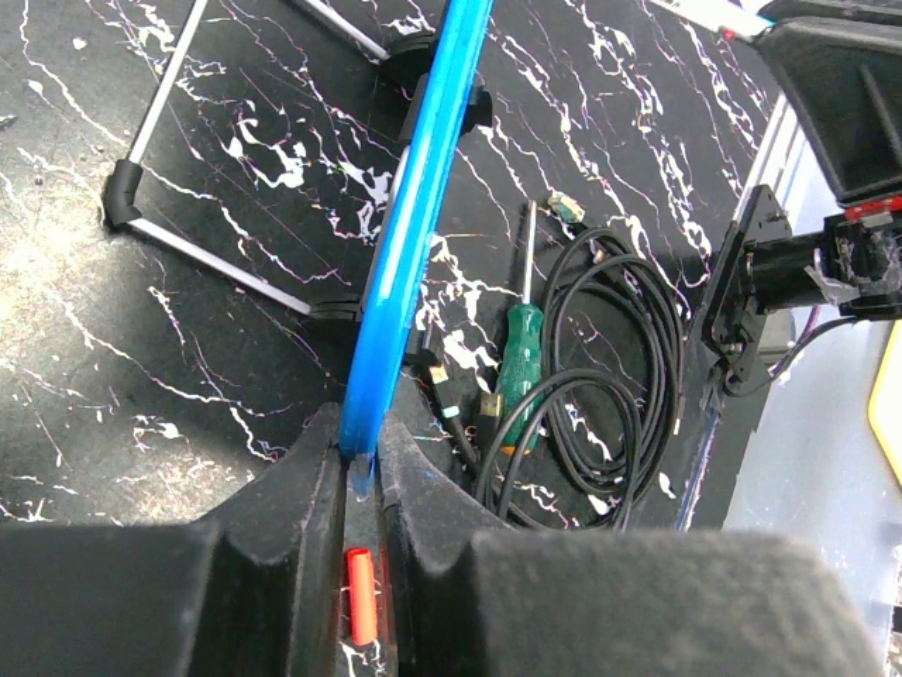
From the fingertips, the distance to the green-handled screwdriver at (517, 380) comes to 22 centimeters.
